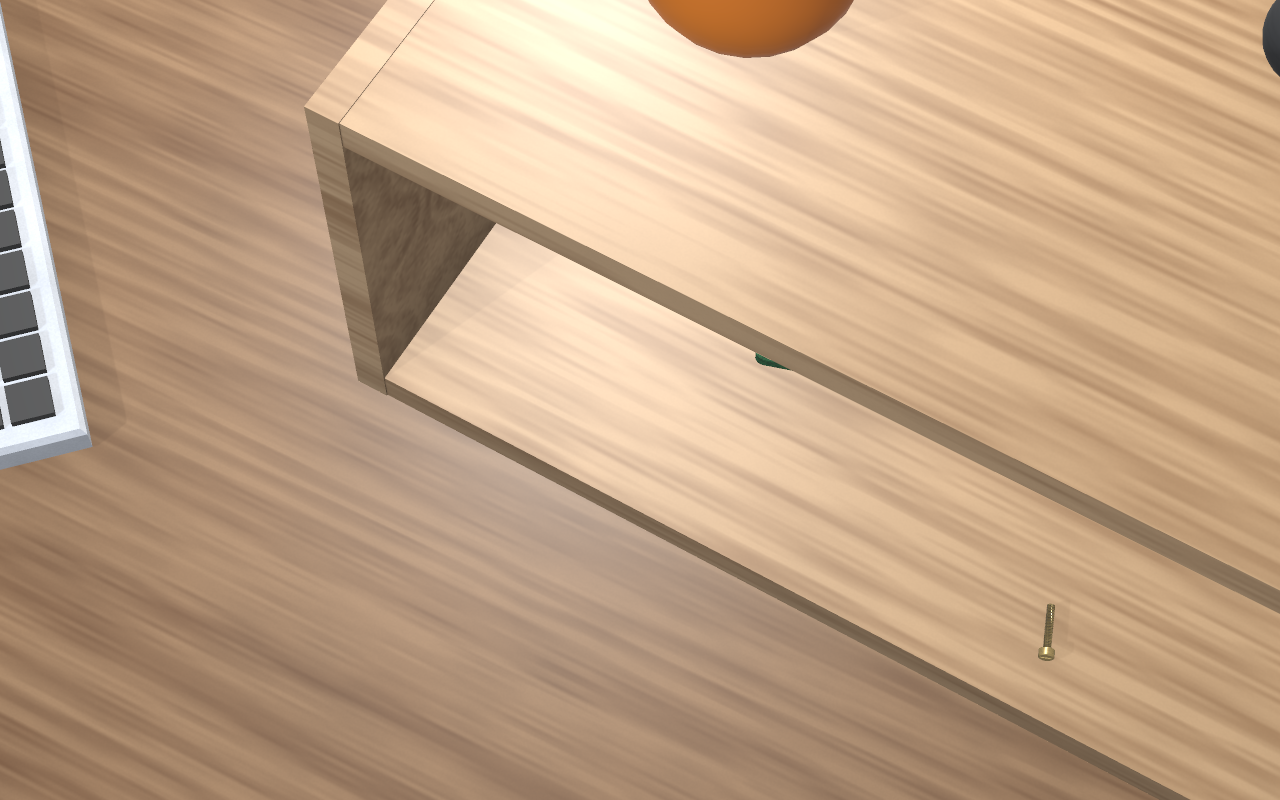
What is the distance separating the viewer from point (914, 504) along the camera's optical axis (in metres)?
0.876

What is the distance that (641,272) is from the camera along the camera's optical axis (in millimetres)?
730

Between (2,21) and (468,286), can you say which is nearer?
(468,286)

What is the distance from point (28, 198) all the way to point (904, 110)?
1.195ft

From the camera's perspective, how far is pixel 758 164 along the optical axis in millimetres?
749

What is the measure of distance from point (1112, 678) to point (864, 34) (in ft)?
0.799

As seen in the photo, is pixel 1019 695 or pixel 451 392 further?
pixel 451 392

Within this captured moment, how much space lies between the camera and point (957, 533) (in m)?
0.870

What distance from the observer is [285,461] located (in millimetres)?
897

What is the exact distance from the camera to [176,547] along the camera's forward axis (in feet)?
2.886

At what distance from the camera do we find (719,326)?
0.731m

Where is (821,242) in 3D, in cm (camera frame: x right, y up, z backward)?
(5.5, 4.8, -73.5)

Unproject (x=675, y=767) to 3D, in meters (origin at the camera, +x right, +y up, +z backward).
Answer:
(0.012, -0.128, -0.841)

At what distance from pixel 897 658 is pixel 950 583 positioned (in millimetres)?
33

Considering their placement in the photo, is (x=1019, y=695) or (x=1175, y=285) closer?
(x=1175, y=285)

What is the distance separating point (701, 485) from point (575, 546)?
0.167ft

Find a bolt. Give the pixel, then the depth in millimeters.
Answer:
[1047,642], 846 millimeters

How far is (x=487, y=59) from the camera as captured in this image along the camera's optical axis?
76.7 centimetres
